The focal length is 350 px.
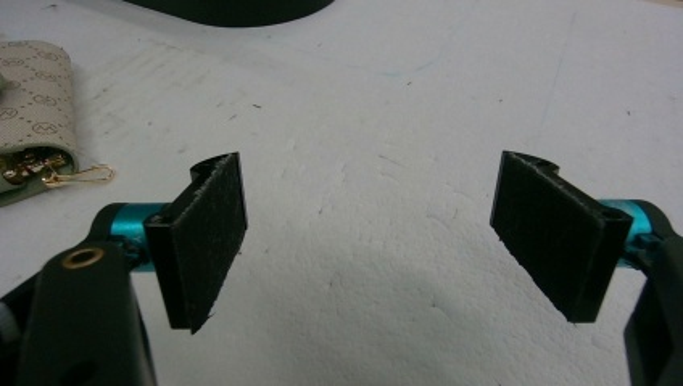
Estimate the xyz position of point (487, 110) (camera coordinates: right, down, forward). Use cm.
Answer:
(8.0, -4.5, 19.2)

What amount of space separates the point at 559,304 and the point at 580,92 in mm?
173

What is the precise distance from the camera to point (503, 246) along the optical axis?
13.7 centimetres

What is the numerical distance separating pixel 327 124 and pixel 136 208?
118 mm

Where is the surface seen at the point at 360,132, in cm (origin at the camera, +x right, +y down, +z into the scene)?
(1.0, -3.1, 18.1)

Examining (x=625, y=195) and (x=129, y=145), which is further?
(x=129, y=145)

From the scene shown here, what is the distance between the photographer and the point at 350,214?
0.485ft

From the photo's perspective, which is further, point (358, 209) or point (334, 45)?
point (334, 45)

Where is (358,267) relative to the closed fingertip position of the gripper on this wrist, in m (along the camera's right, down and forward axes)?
(-0.002, 0.022, 0.020)

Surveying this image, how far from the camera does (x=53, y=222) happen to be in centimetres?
14.7

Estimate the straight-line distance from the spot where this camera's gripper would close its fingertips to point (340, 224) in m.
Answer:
0.035

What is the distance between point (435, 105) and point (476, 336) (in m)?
0.125

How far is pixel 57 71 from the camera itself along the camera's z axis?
0.625 feet

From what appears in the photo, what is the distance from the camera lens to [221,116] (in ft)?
0.625

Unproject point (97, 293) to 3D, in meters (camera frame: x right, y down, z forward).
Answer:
(-0.039, 0.016, 0.056)

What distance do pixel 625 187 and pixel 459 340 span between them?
11.0 centimetres

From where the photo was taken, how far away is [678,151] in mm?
170

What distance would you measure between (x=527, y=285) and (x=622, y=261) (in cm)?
5.6

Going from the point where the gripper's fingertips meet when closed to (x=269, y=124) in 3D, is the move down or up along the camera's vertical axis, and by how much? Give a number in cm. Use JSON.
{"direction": "up", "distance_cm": 4.3}

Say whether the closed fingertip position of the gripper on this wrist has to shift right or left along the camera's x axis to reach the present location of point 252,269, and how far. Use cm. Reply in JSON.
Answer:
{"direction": "left", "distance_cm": 4.2}

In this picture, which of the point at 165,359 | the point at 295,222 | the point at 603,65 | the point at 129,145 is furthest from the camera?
the point at 603,65

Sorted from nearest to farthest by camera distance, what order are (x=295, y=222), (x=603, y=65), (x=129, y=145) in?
(x=295, y=222) → (x=129, y=145) → (x=603, y=65)

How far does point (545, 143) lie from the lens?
17.4 cm

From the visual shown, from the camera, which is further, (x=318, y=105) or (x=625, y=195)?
(x=318, y=105)

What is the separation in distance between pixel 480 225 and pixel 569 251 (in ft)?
0.224

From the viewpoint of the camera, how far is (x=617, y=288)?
123 mm

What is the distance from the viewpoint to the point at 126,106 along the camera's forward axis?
7.75 inches
